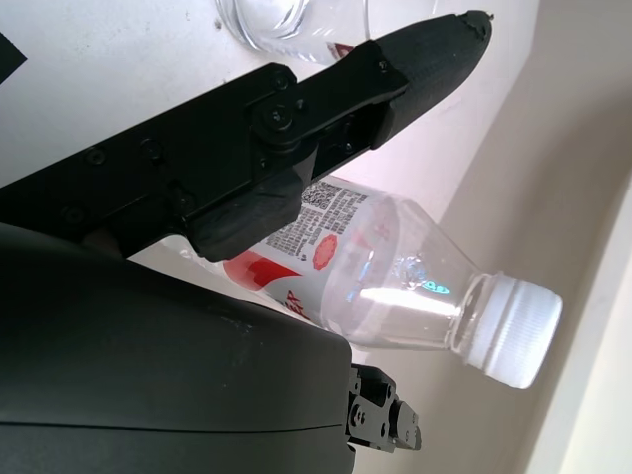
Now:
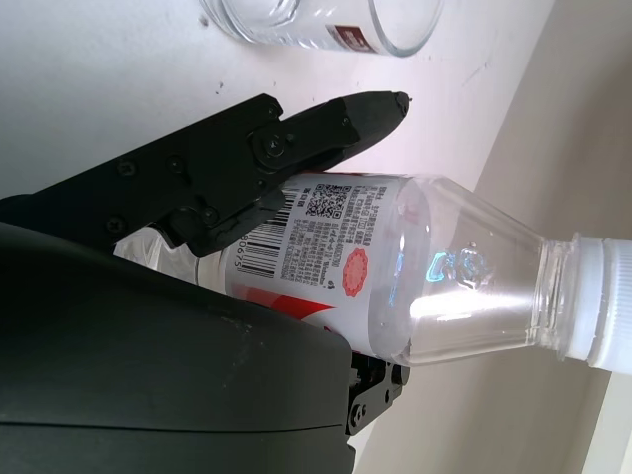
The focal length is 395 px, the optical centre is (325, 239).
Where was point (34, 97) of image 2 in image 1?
[63, 66]
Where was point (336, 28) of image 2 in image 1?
[335, 45]
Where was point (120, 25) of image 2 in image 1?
[146, 16]
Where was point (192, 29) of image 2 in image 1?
[207, 30]
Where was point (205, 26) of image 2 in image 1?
[218, 29]
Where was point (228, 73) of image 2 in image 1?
[232, 73]
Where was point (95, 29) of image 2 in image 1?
[124, 16]
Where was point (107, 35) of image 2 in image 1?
[134, 23]
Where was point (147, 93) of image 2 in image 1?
[159, 79]
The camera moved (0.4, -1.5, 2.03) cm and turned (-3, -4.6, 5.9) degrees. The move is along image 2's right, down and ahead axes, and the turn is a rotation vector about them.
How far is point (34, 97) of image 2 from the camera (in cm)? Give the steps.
Same point in image 1: (63, 66)
Lens distortion: small
Without the rotation = (63, 66) rotated by (3, 4.6, -5.9) degrees = (85, 76)
Shift in x = 85 - 34 = 51 px
Pixels from centre = 85 - 325 = -240 px
Depth = (focal length · move right - pixels from centre · move ahead) / shift = (395 · 0.4 - (-240) · 2.03) / 51 = (158 - (-487.2)) / 51 = 645.2 / 51 = 12.7 cm
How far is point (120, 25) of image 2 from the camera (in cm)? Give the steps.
Same point in image 1: (146, 16)
Lens distortion: small
Without the rotation = (146, 16) rotated by (3, 4.6, -5.9) degrees = (156, 15)
Shift in x = 156 - 120 = 36 px
Pixels from centre = 156 - 325 = -169 px
Depth = (focal length · move right - pixels from centre · move ahead) / shift = (395 · 0.4 - (-169) · 2.03) / 36 = (158 - (-343.07)) / 36 = 501.07 / 36 = 13.9 cm
